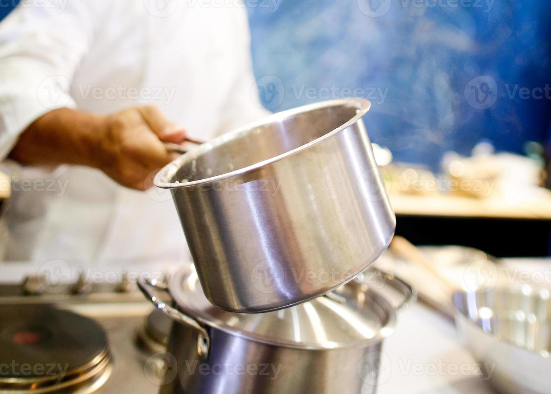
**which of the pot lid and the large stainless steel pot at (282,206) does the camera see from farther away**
The pot lid

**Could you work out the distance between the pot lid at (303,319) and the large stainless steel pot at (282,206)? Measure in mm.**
128 millimeters

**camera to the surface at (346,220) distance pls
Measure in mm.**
486 millimeters

